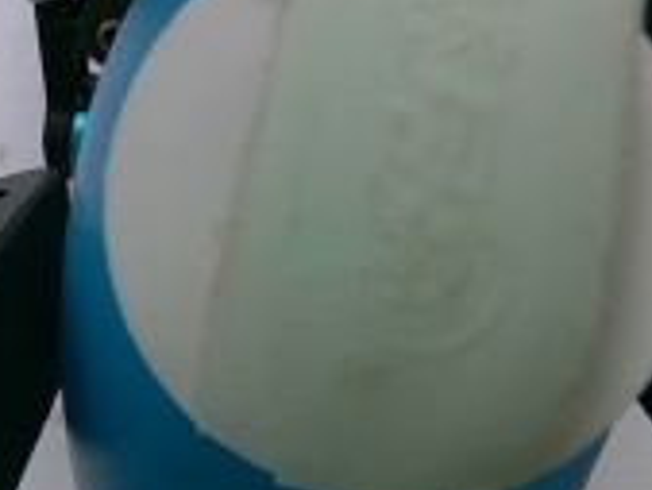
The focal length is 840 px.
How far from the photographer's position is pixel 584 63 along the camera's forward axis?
0.062 m

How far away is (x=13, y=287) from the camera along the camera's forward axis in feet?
0.280

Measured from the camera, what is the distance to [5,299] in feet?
0.275

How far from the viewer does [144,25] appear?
3.71 inches

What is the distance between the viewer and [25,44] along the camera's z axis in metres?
0.286

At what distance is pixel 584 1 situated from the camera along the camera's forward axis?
0.060 meters

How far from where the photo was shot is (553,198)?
0.213ft

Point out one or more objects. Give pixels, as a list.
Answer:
- white cap (414, 163)

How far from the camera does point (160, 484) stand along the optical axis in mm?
97
